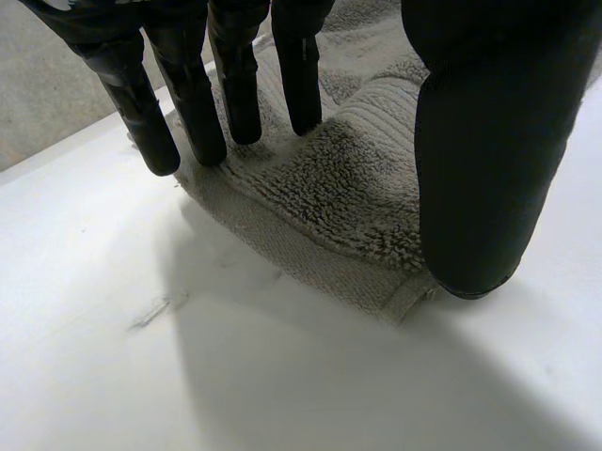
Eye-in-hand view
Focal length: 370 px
[INFO] the spot at pixel (35, 76) camera distance: 548 mm
[INFO] measured depth of the spot at pixel (21, 24): 518 mm
[INFO] depth at the spot at pixel (15, 99): 549 mm
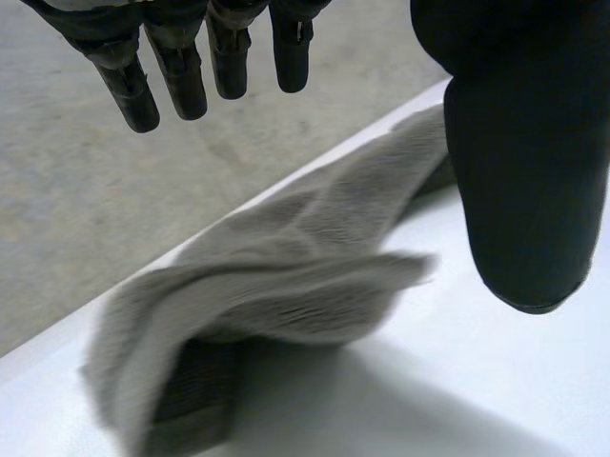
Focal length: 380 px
[INFO] the spot at pixel (89, 77) camera distance: 572 mm
[INFO] measured depth of the spot at pixel (337, 29): 800 mm
[INFO] depth at the spot at pixel (33, 71): 537 mm
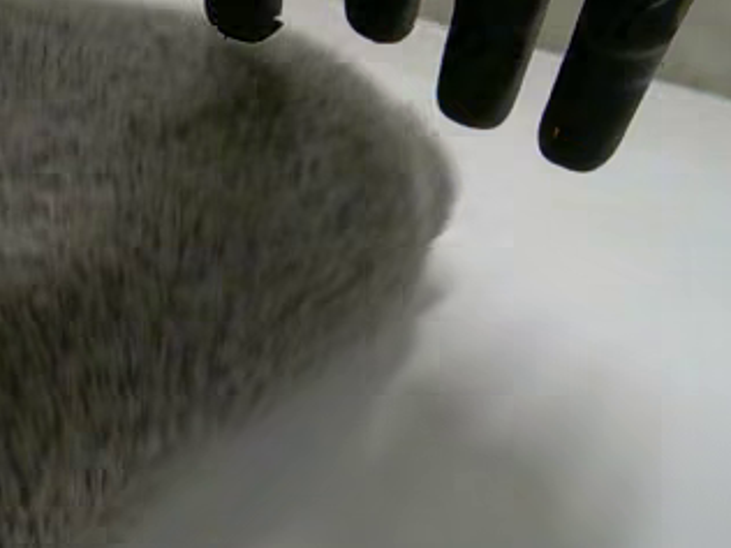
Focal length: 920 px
[INFO] the spot at pixel (602, 262) camera distance: 393 mm
[INFO] measured depth of the spot at pixel (692, 56): 620 mm
[INFO] depth at the spot at pixel (551, 19): 651 mm
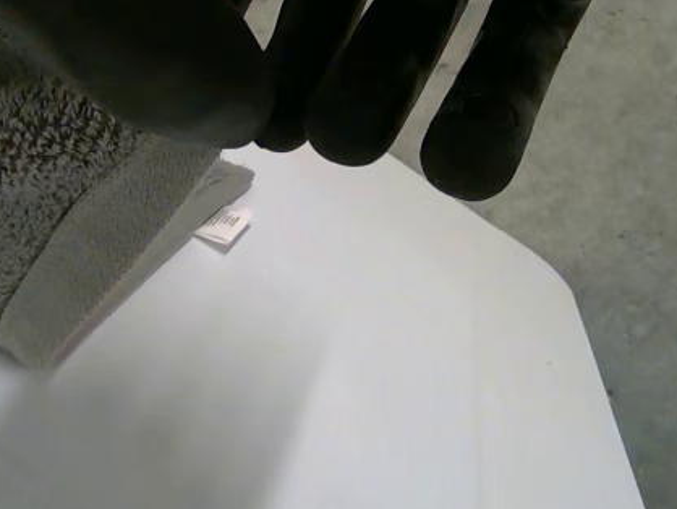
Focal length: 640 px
[INFO] the small white label at (222, 229) camera distance: 374 mm
[INFO] measured depth of the spot at pixel (26, 258): 208 mm
[INFO] depth at the spot at pixel (472, 17): 629 mm
